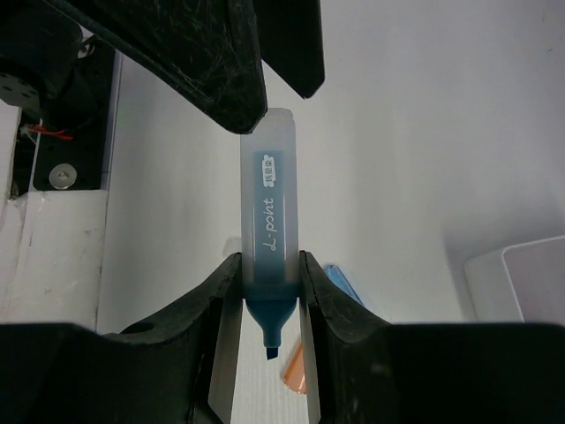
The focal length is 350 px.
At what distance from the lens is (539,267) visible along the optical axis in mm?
322

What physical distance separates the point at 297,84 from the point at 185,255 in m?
0.26

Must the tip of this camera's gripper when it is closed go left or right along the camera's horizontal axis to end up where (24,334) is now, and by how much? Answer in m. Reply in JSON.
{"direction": "left", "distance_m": 0.020}

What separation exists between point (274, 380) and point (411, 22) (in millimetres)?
470

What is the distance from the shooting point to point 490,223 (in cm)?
38.8

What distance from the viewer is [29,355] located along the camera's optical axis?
0.03m

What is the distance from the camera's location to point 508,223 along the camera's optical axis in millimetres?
388

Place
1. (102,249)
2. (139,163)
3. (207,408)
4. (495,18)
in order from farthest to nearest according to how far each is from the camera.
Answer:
1. (495,18)
2. (139,163)
3. (102,249)
4. (207,408)

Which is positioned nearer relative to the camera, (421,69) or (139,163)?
(139,163)

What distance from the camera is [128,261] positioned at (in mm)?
368

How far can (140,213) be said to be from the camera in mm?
383

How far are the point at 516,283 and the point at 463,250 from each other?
0.190ft

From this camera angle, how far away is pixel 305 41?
154mm

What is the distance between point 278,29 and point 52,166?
34.9 centimetres

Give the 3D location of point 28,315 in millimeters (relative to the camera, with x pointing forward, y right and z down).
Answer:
(349, -259, 103)

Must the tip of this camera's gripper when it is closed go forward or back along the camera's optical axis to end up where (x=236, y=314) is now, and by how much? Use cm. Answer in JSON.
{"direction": "back", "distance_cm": 3.3}

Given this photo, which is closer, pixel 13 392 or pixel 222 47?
pixel 13 392

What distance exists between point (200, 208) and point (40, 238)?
17.4 centimetres

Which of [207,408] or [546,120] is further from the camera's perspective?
[546,120]

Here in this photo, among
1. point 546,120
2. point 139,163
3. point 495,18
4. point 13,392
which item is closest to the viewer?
point 13,392

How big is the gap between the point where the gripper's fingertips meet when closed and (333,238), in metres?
0.24

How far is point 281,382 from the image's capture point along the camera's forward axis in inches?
13.36

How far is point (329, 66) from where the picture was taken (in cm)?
43.8

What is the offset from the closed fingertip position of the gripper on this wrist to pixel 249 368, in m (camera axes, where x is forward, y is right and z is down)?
(0.190, -0.029, 0.131)

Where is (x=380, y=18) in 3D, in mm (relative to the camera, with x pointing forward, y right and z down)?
(460, 128, -260)

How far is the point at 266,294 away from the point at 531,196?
1.296 feet

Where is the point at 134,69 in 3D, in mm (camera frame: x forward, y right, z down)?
(431, -186, -181)
